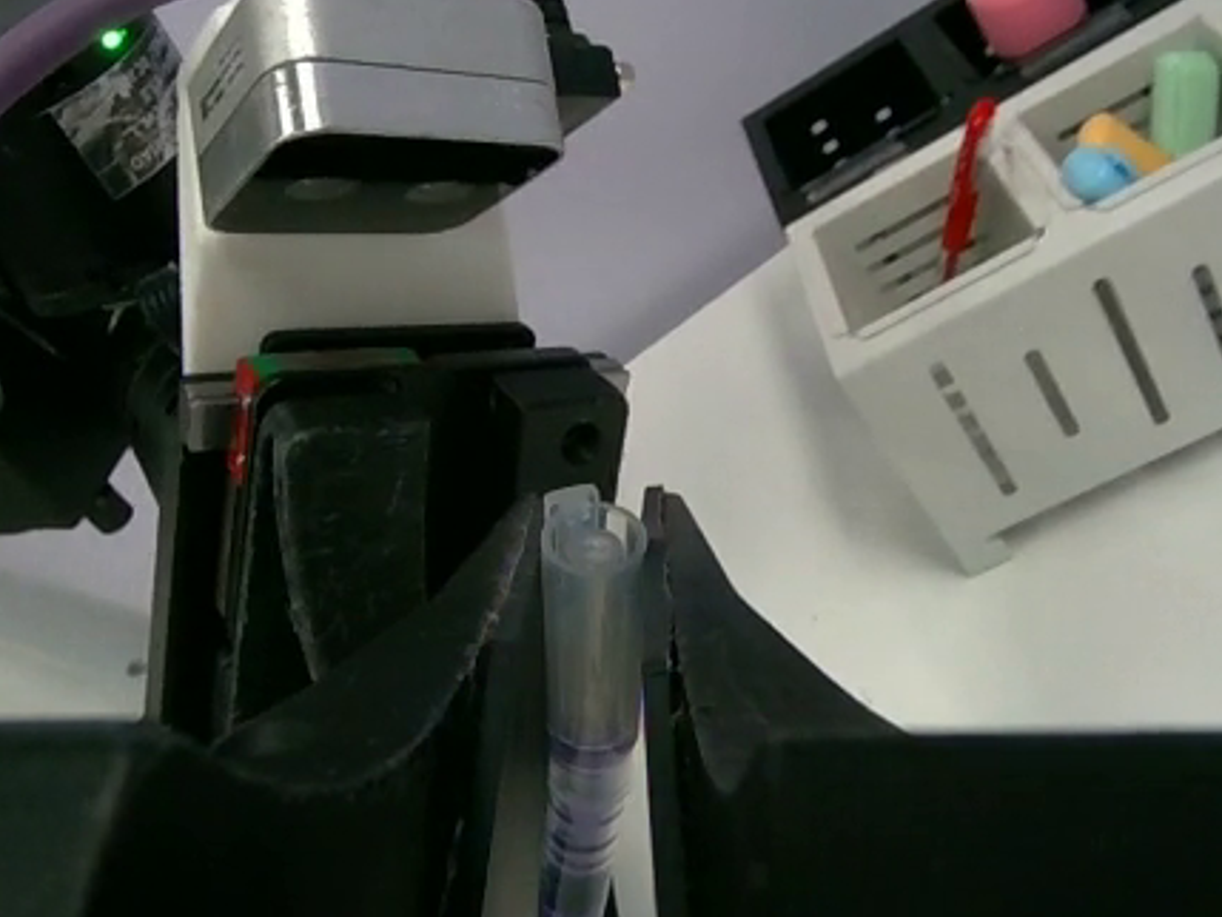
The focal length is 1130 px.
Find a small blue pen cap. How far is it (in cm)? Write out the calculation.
Location: (1095, 172)
Opposite edges: (1063, 175), (1135, 175)
Size in pixels = 1135 - 1063 = 72 px
Physical size ≈ 2.3 cm
Depth = focal length · physical size / size in pixels = 1130 · 2.3 / 72 = 36.1 cm
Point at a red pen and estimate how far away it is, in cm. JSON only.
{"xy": [961, 215], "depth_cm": 44.5}
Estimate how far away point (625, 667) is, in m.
0.125
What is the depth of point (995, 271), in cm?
38.7
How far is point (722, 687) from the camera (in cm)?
8.4
